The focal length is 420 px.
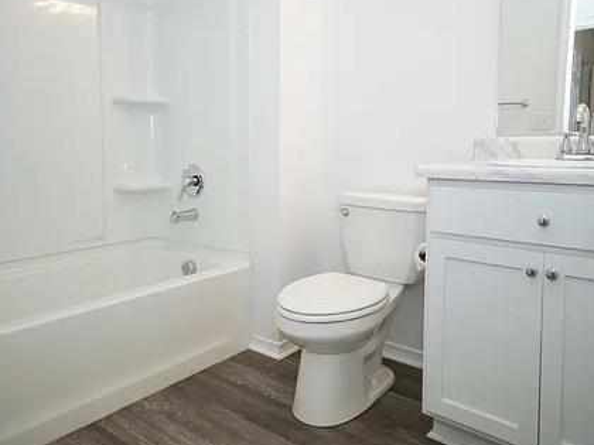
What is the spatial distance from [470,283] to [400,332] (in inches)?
33.2

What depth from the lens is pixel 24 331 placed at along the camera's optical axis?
1363 millimetres

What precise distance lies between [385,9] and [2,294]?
2161 mm

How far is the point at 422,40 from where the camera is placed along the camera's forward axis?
5.80 ft

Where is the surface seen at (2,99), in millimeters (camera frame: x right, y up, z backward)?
(-1320, 558, -1848)

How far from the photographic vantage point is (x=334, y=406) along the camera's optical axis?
1.56 metres

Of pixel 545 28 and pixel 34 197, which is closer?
pixel 545 28

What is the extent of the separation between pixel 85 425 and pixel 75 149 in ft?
4.21

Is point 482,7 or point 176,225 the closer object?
point 482,7

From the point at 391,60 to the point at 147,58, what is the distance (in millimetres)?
1416

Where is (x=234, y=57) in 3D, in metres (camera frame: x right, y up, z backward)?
(-0.31, 0.83, -2.01)

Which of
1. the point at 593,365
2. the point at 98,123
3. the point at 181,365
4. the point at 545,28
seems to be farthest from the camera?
the point at 98,123

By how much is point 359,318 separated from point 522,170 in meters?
0.70

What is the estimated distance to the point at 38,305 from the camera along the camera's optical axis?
2.02m

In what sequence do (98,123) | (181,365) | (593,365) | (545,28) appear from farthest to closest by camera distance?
(98,123), (181,365), (545,28), (593,365)

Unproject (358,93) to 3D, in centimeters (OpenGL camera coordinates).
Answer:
(30, 64, -199)

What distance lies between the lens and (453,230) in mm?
1246

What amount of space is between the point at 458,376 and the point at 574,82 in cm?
112

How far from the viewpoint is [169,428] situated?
153 cm

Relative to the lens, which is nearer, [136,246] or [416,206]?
[416,206]

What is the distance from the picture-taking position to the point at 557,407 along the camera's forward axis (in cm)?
112

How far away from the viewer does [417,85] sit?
181 cm

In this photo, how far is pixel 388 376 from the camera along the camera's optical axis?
182 cm
